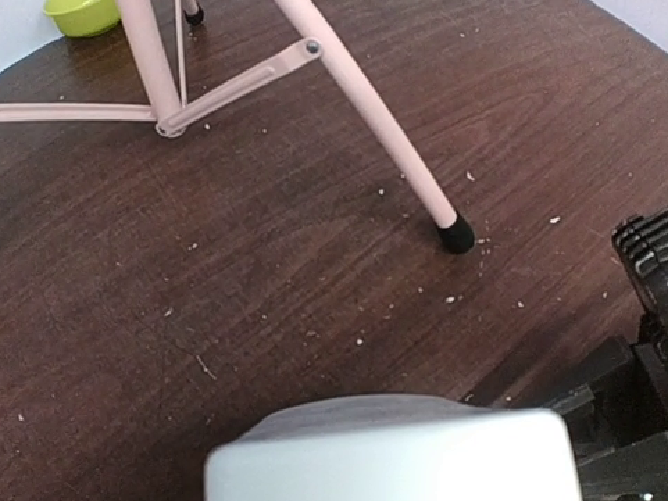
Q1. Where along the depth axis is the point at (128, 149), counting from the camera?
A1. about 34.9 cm

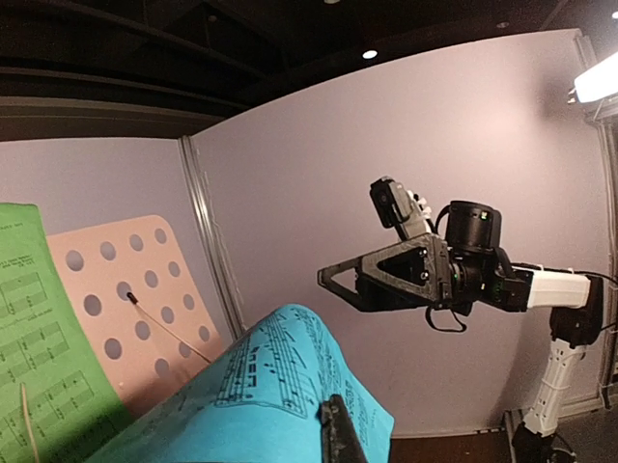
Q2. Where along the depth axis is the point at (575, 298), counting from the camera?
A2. about 39.7 cm

